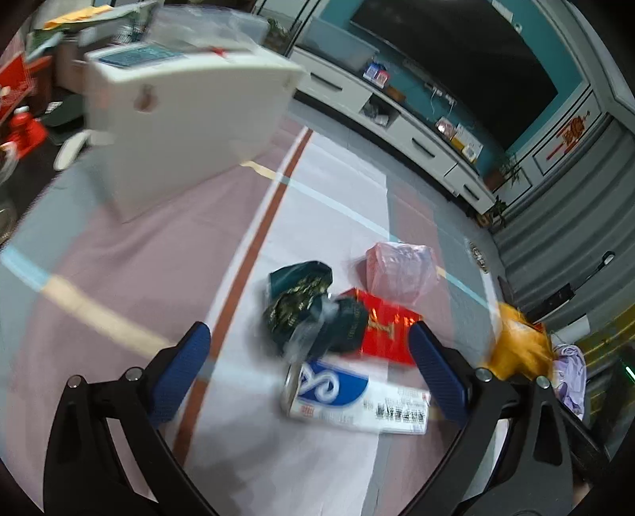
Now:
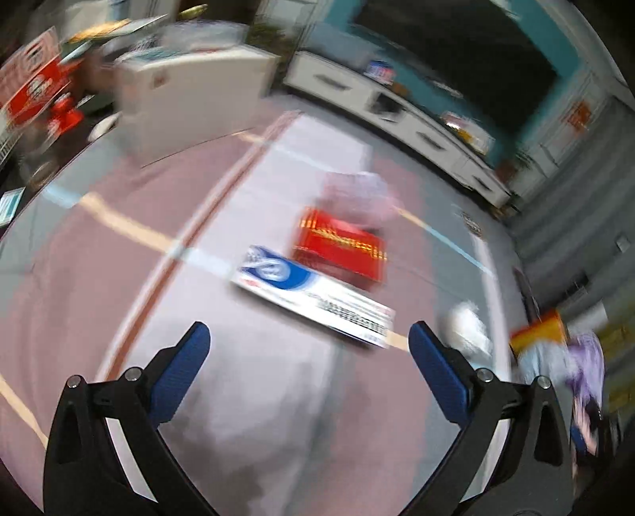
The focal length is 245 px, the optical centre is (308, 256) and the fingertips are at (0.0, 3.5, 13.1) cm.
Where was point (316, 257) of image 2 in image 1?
[365, 356]
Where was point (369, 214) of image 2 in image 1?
[418, 292]
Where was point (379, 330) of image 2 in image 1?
[423, 419]
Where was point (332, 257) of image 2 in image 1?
[378, 350]
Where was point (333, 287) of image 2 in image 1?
[382, 389]
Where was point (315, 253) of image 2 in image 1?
[362, 350]
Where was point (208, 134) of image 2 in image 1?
[214, 169]
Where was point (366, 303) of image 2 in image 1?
[413, 397]
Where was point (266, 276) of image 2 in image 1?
[321, 398]
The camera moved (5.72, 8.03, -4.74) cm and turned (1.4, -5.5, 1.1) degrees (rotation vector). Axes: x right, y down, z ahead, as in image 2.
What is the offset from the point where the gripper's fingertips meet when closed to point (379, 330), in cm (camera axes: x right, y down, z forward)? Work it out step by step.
In image 1: (423, 419)
Lens distortion: too large to triangulate
Depth: about 19.6 cm
Right of the camera: about 6.0 cm
Down from the camera: about 6.3 cm
Offset = (right, down, depth) - fingertips = (6.0, 6.3, 19.6) - (0.0, 3.5, 13.1) = (6.0, 2.8, 6.5) cm
Is that point where the fingertips would close? no
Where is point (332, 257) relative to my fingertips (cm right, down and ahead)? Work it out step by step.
In image 1: (378, 350)
Lens distortion: too large to triangulate
Depth: about 22.0 cm
Right of the camera = (x - centre x) * depth / focal length = (332 - 308) * 22.0 / 245 = 2.2 cm
Down from the camera = (y - centre y) * depth / focal length = (257 - 256) * 22.0 / 245 = 0.1 cm
Offset = (right, down, depth) - fingertips = (2.2, 0.1, 22.0) - (0.0, 3.5, 13.1) = (2.2, -3.4, 8.9) cm
Is that point where the fingertips would close? no
